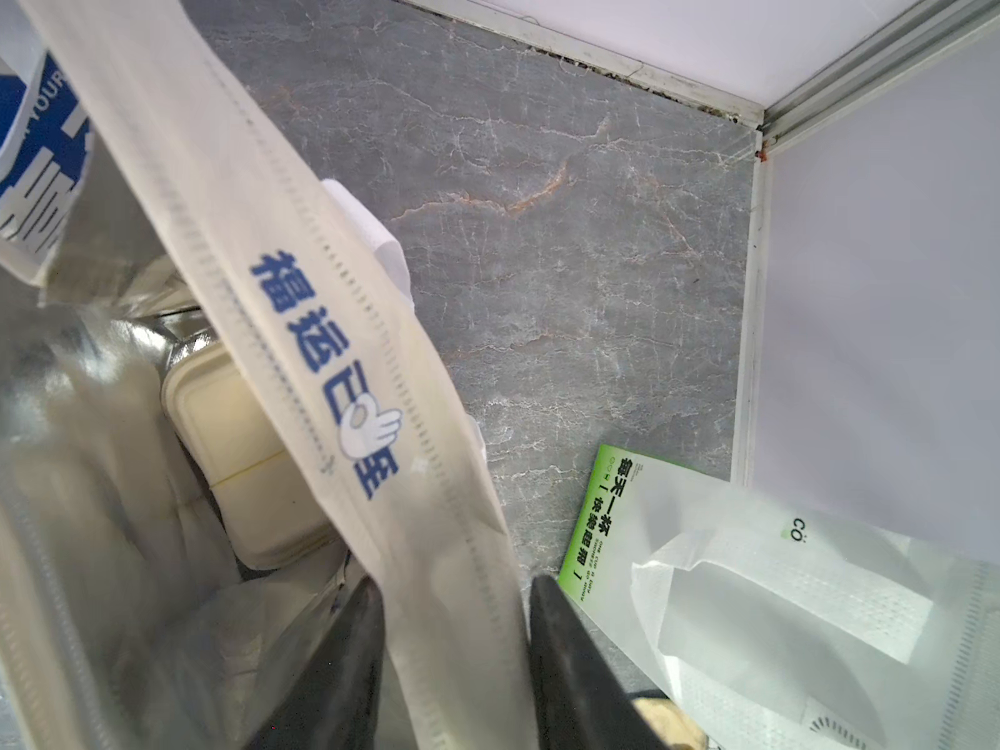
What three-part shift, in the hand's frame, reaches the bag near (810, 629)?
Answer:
right 161 mm, then down 97 mm, then forward 59 mm
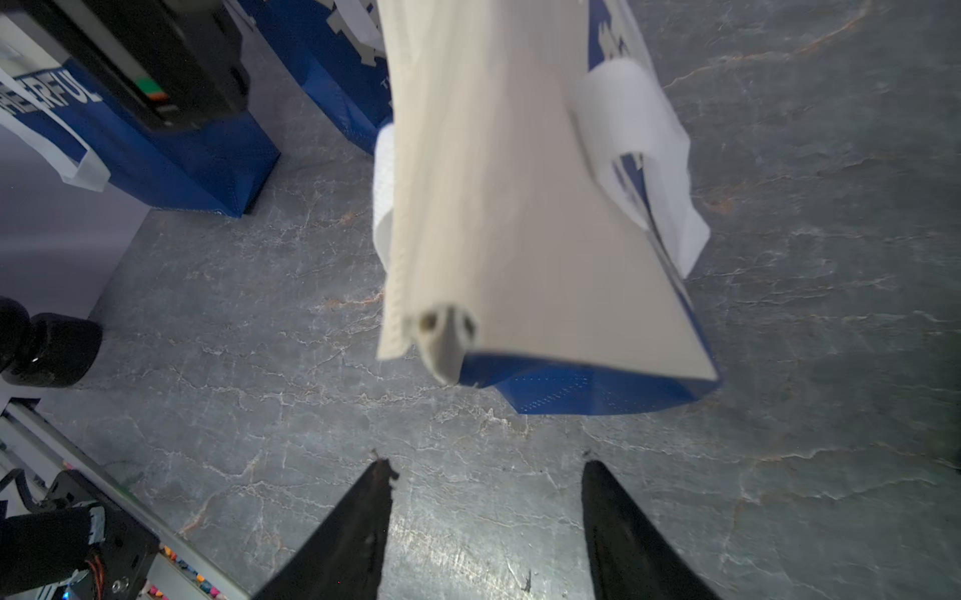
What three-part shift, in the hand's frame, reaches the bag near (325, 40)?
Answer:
left 122 mm, then up 133 mm, then forward 244 mm
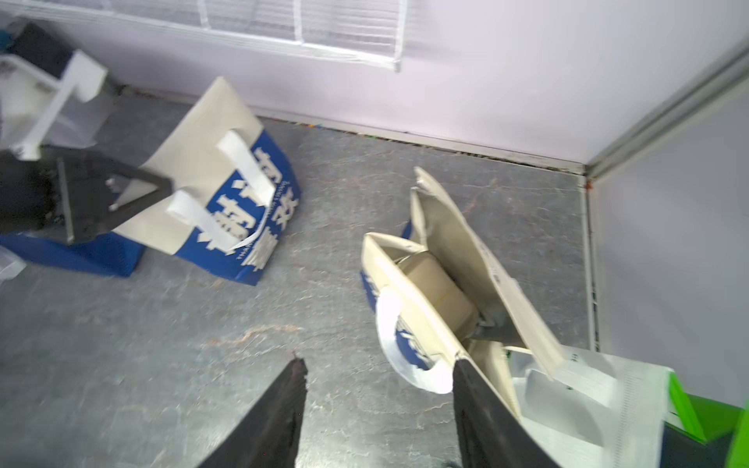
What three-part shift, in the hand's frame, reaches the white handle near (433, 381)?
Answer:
right 61 mm, then down 183 mm, then forward 127 mm
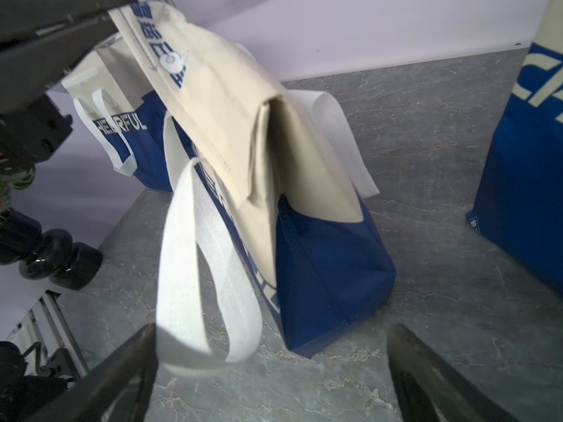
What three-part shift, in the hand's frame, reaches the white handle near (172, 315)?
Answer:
left 38 mm, then up 14 mm, then back 1 mm
